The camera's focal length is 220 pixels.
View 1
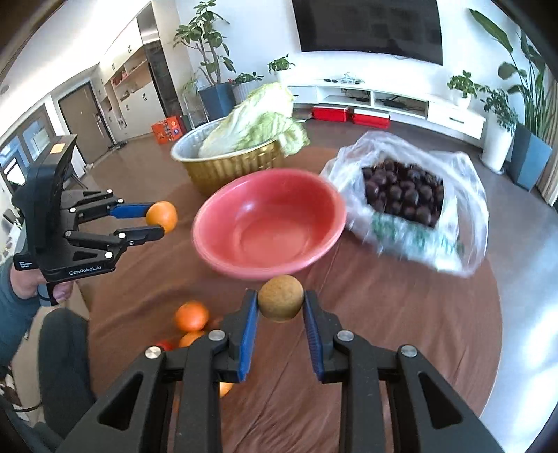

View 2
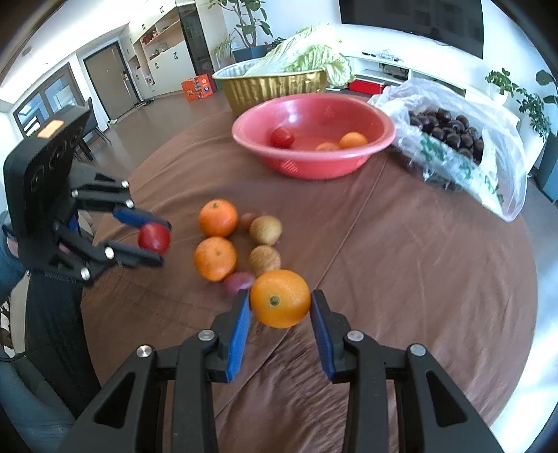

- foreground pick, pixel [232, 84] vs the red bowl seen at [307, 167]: The red bowl seen at [307, 167]
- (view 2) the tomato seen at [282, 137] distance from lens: 26.3 centimeters
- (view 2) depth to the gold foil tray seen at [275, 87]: 28.4 centimeters
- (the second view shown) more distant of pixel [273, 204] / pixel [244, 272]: Pixel [273, 204]
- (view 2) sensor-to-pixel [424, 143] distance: 18.0 centimeters
